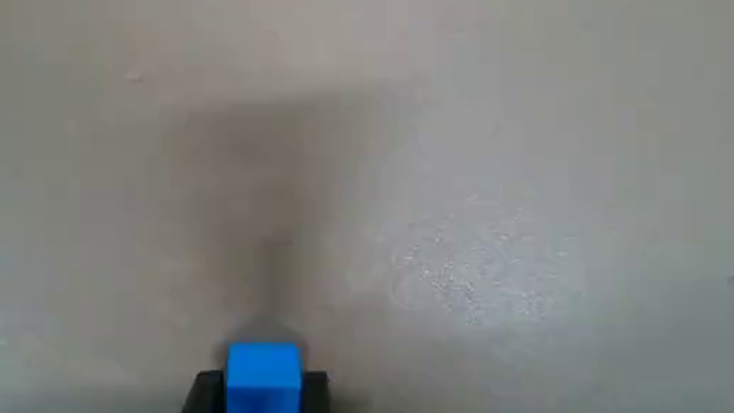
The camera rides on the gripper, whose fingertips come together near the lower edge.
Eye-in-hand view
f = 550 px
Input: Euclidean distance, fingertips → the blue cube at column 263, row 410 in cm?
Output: 2.3 cm.
